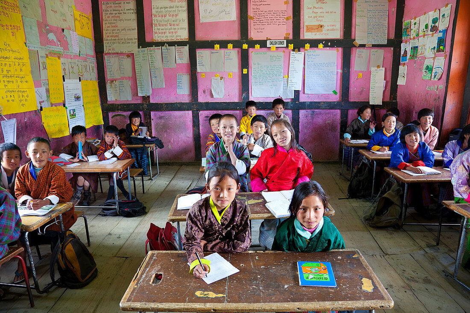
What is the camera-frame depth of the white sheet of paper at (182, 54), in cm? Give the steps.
Edges: (182, 46), (182, 63)
True size across the line of sight ≈ 34.4 cm
Size in pixels = 63 - 46 = 17 px
Focal length ≈ 310 px
Distance = focal length * true size / size in pixels = 310 * 34.4 / 17 = 627.3 cm
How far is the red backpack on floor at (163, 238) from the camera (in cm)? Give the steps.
Edges: (145, 243), (177, 243)
True size across the line of sight ≈ 26.6 cm
Size in pixels = 177 - 145 = 32 px
Distance = focal length * true size / size in pixels = 310 * 26.6 / 32 = 257.7 cm
